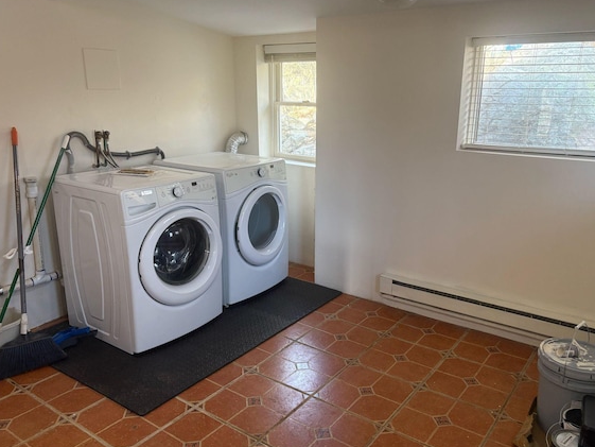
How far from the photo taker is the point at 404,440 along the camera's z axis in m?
2.08

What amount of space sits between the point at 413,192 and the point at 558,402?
1.50m

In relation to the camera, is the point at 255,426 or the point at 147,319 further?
the point at 147,319

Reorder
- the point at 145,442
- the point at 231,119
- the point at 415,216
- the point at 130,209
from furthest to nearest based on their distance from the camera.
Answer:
the point at 231,119 → the point at 415,216 → the point at 130,209 → the point at 145,442

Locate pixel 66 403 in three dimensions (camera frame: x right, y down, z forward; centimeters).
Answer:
(-110, 86, 231)

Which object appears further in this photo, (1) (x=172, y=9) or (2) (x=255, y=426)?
(1) (x=172, y=9)

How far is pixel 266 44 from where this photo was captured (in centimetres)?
391

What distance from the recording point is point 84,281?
9.24 ft

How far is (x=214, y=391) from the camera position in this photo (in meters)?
2.41

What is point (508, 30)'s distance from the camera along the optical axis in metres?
2.57

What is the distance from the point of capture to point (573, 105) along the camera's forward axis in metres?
2.54

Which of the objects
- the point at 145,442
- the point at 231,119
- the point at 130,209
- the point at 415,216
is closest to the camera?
the point at 145,442

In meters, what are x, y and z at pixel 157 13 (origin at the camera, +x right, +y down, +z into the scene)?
(-0.99, -1.48, 3.38)

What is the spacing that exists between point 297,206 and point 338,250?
29.3 inches

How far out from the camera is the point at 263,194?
3353 millimetres

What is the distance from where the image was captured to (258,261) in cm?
335

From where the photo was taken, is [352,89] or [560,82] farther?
[352,89]

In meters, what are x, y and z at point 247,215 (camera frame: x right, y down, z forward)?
(-0.33, -0.06, 3.22)

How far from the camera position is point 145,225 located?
8.36 feet

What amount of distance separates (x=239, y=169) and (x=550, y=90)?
6.19ft

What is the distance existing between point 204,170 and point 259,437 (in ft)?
5.61

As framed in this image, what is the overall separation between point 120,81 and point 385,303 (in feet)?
7.77

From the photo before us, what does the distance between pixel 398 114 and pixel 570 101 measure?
3.16 feet
